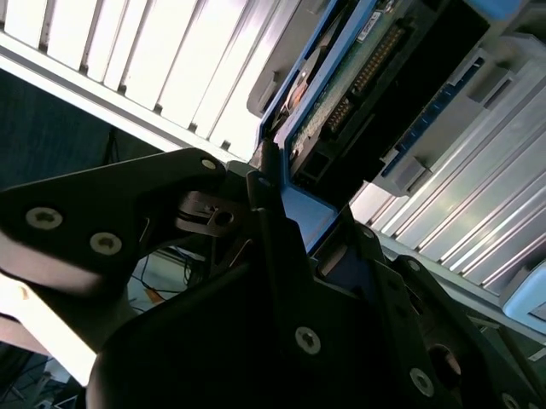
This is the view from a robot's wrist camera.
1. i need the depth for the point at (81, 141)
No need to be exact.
49 in
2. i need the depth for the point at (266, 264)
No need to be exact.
3 in
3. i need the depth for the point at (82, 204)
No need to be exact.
3 in
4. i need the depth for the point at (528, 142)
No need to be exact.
14 in
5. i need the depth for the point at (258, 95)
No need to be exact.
13 in
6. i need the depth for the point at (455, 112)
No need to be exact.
13 in
